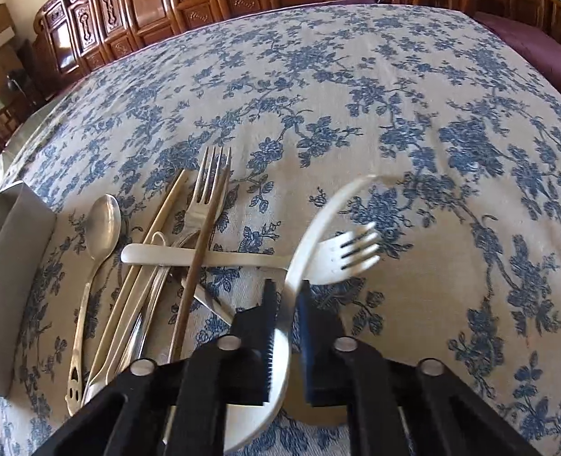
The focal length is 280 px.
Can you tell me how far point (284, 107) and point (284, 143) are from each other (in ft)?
0.16

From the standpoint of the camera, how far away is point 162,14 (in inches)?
36.75

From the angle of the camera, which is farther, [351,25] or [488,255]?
[351,25]

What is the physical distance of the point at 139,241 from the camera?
0.17 metres

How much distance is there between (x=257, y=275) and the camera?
144 millimetres

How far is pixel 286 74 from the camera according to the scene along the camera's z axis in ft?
0.84

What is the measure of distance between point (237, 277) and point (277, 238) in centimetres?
3.1

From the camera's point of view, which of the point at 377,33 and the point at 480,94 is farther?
the point at 377,33

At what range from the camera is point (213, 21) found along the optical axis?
961 mm

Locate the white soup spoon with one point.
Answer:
[319, 222]

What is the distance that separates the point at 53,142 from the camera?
1.139 ft

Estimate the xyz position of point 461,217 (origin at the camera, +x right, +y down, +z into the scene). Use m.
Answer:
(0.101, -0.005, 0.134)

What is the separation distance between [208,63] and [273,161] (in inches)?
9.99

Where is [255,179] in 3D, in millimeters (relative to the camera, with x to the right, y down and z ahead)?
(-17, -32, 182)

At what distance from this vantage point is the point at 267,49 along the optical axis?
0.32 meters

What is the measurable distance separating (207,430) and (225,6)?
4.336 ft

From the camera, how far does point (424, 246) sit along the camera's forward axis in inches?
5.16

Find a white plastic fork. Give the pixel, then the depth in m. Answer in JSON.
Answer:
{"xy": [347, 254], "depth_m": 0.129}

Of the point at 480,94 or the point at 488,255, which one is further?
the point at 480,94
